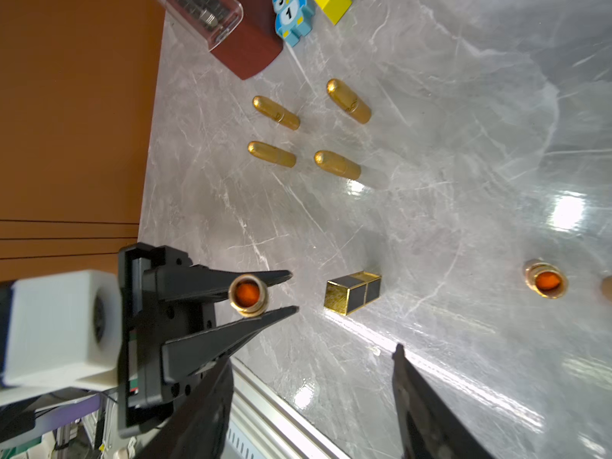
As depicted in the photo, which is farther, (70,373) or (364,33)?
(364,33)

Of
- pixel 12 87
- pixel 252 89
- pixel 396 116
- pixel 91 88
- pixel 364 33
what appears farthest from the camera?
pixel 91 88

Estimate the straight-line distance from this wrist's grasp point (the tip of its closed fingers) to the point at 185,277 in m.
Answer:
0.11

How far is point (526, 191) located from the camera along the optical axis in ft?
0.66

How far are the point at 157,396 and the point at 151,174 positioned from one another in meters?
0.60

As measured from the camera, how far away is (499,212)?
213mm

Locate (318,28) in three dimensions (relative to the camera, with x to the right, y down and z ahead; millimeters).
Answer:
(17, -246, 332)

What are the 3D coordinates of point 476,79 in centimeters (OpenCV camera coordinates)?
(15.3, -12.5, 22.4)

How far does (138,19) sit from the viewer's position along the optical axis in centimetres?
59.4

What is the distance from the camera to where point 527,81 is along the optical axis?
202 mm

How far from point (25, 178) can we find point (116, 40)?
0.33 meters

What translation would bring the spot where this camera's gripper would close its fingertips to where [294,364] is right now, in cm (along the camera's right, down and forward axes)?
(-1.8, 11.8, 24.9)

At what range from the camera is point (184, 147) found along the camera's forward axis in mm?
534

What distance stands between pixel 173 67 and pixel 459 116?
23.55 inches

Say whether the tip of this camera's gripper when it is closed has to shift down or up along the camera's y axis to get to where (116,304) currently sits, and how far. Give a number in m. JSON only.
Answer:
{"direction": "up", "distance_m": 0.018}

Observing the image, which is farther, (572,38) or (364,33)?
(364,33)

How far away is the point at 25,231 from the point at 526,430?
83.3cm

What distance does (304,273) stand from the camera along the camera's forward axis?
1.110 ft

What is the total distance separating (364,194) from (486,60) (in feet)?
0.51

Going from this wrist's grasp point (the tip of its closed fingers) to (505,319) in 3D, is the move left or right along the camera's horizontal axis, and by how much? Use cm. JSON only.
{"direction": "right", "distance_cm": 16.2}

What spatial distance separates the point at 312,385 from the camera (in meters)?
0.33

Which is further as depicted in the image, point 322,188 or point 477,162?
point 322,188

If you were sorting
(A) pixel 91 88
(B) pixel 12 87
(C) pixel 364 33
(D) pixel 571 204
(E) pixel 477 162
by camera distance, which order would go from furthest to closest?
(A) pixel 91 88 > (B) pixel 12 87 > (C) pixel 364 33 > (E) pixel 477 162 > (D) pixel 571 204

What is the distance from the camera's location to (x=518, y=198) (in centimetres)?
20.5

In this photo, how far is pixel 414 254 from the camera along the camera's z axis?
0.26 meters

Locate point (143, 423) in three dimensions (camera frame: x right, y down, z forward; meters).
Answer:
(-0.089, 0.099, 0.146)

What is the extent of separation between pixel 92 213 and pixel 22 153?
6.09 inches
